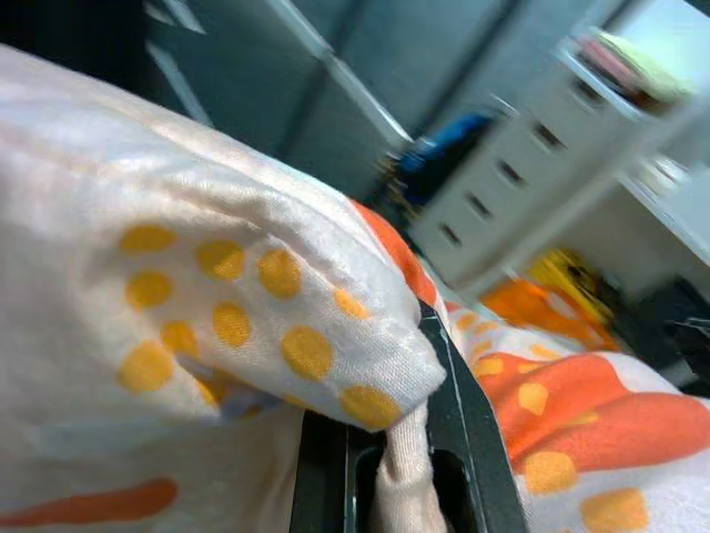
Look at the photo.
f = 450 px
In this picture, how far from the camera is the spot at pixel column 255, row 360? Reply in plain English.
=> 6.0 centimetres or so.
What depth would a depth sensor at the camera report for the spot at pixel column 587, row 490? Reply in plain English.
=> 8.4 centimetres from the camera.
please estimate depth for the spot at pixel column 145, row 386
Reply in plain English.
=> Close to 6.2 centimetres.
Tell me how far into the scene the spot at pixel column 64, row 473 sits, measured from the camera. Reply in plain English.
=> Looks like 7.5 centimetres.
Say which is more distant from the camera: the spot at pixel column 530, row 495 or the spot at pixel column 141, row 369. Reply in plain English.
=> The spot at pixel column 530, row 495 is deeper.
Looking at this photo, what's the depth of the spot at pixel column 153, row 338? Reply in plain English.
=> Its depth is about 6.3 centimetres.
